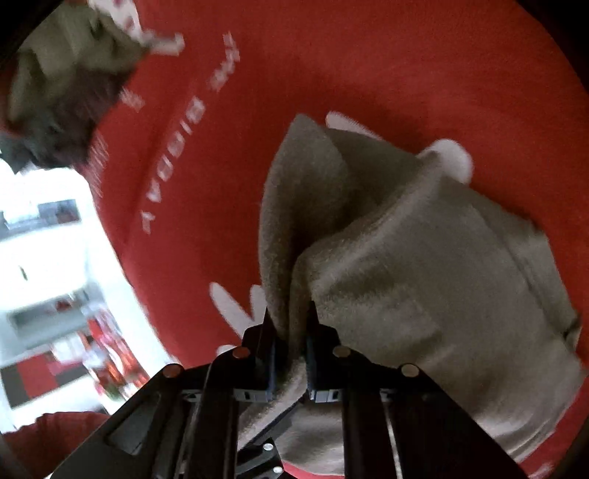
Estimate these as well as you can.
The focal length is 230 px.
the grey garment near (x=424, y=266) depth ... 0.12 m.
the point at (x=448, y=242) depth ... 0.11 m.
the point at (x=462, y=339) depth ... 0.10 m.
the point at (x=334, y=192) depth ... 0.13 m.
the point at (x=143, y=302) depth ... 0.30 m.
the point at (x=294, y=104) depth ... 0.15 m.
